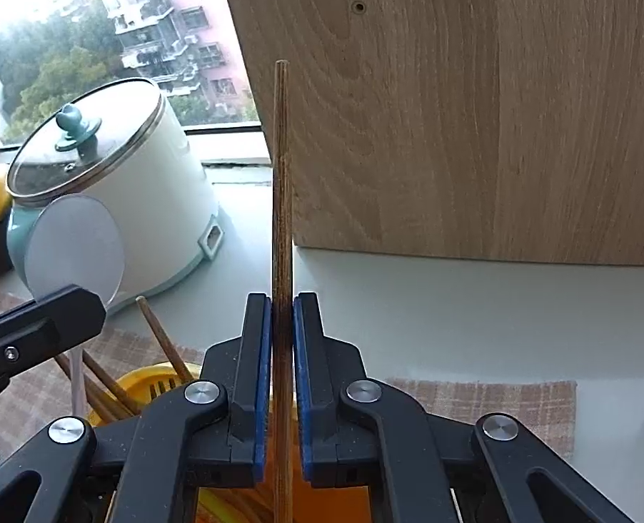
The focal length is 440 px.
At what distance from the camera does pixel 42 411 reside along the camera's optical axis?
33.1 cm

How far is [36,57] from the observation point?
1.517 ft

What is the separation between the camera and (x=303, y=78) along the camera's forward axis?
0.906 ft

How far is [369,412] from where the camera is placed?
80mm

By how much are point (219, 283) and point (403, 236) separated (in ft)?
0.549

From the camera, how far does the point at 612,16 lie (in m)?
0.183

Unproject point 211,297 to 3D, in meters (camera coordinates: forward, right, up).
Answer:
(0.382, -0.097, -0.034)

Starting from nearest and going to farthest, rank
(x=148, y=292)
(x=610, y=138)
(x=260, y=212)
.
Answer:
(x=610, y=138), (x=148, y=292), (x=260, y=212)

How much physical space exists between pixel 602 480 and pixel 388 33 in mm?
318

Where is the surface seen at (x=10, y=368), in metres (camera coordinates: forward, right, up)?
(0.110, -0.095, -0.038)

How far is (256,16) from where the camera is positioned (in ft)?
0.825

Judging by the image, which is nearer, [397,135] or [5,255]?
[397,135]

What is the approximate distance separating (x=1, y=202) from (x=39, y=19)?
24.0 centimetres

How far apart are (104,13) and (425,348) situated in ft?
1.552

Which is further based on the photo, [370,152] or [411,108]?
[370,152]

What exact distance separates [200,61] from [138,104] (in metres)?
0.132

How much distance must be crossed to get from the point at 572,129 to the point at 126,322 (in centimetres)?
39.7

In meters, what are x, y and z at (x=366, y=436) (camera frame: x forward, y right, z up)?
(0.078, 0.009, -0.033)

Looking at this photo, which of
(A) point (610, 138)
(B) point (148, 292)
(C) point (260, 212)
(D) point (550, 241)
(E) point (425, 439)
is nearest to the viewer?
(E) point (425, 439)

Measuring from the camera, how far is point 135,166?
307mm

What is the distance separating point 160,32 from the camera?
40.7 centimetres

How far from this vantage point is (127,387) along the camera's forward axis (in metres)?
0.178

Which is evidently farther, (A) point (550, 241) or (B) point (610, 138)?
(A) point (550, 241)
